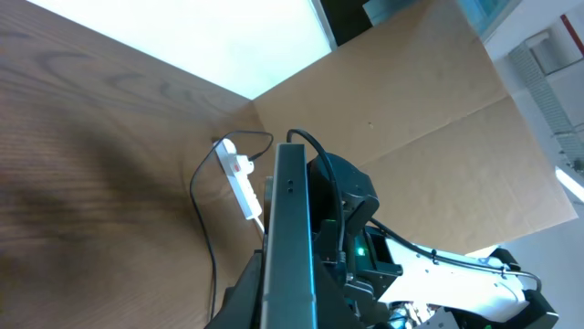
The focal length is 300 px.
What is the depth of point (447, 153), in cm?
94.7
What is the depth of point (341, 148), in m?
1.044
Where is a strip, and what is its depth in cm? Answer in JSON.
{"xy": [239, 178], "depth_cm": 72.0}
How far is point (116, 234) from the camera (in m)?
0.382
